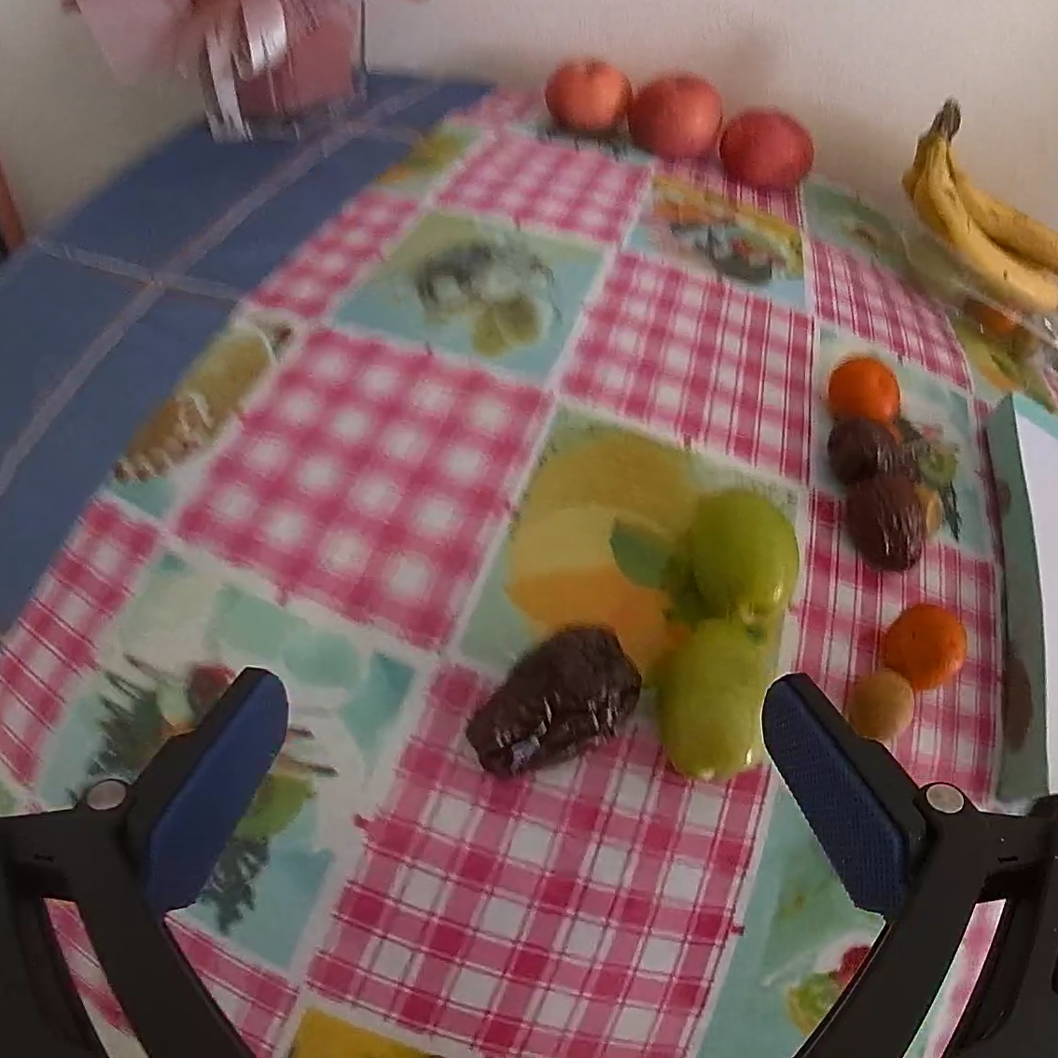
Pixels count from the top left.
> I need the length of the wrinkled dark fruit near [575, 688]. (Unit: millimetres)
54 millimeters
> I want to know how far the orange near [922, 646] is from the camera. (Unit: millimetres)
174 millimeters
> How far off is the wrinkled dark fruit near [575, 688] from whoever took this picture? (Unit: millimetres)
159 millimeters
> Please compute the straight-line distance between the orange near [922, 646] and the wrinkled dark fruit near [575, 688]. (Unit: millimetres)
138 millimeters
